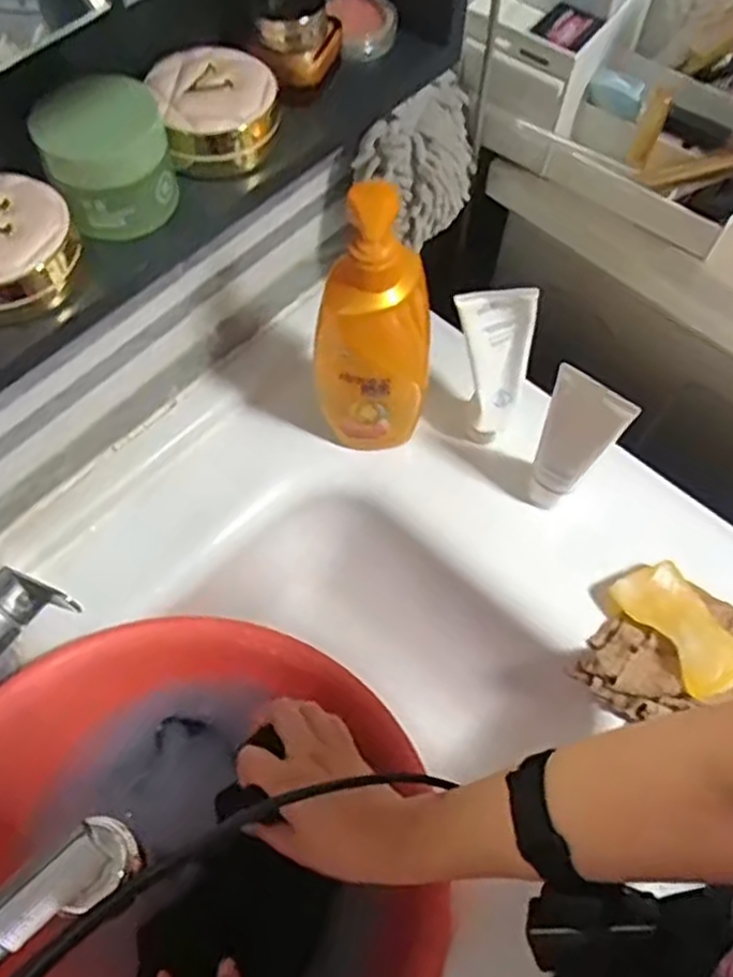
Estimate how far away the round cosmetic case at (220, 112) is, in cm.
42.2
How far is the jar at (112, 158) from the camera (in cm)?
38.2
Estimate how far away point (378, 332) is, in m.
0.532
